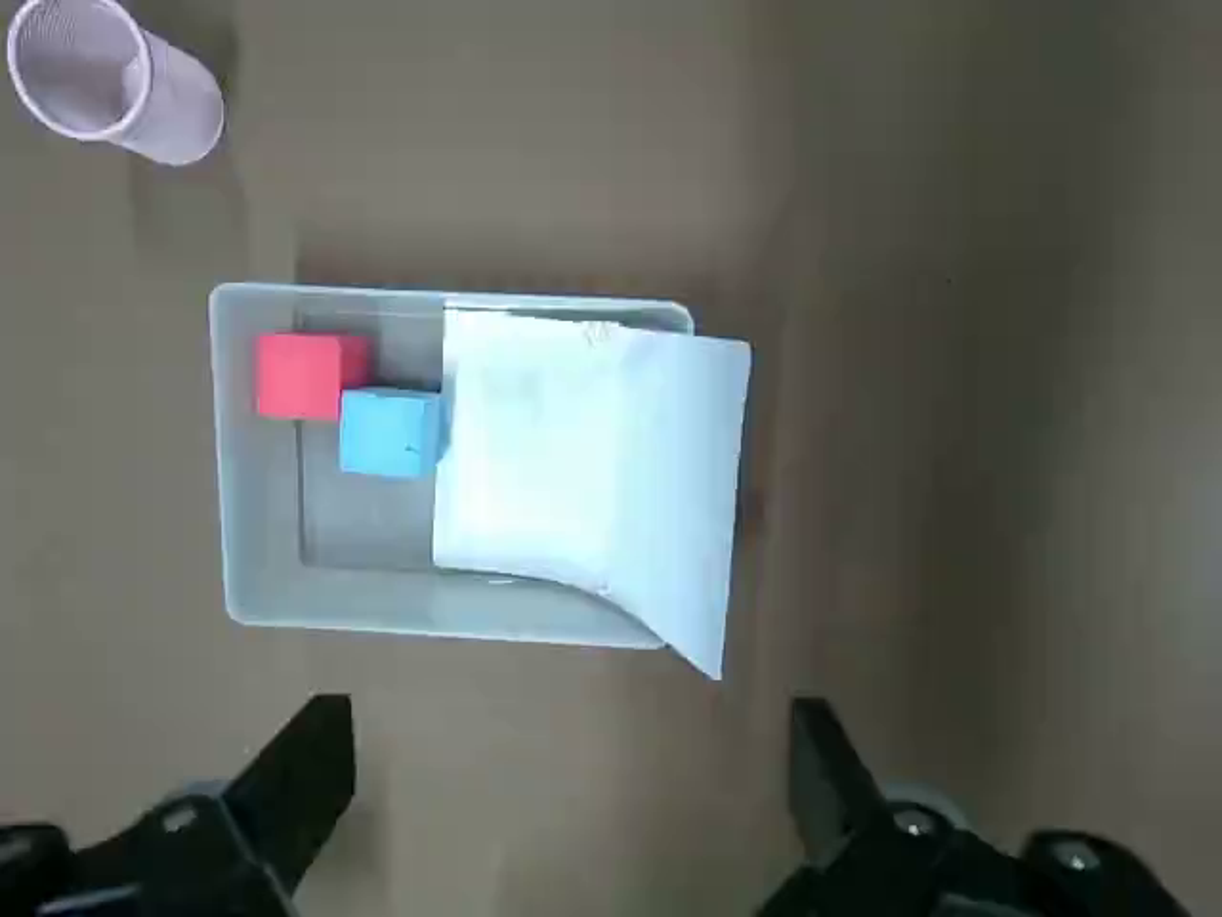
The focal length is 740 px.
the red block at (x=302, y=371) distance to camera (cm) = 53.8
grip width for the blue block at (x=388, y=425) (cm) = 7.2
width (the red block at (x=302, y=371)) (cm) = 8.0
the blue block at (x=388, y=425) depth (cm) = 54.5
